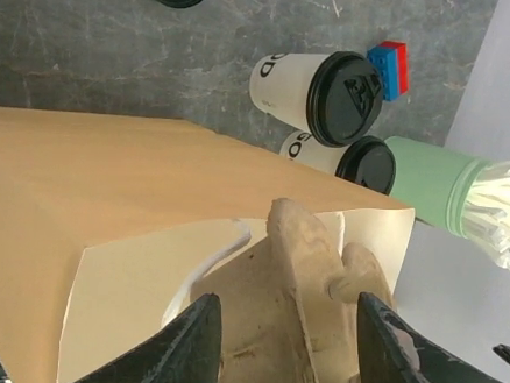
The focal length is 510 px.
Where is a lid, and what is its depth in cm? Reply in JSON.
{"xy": [345, 99], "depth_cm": 46.8}
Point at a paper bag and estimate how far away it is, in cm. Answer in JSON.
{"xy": [91, 204], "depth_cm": 21.0}
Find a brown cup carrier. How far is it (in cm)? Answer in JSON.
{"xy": [287, 286], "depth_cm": 16.5}
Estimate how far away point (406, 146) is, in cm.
71.3
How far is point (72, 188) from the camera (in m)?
0.23
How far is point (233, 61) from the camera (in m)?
0.51
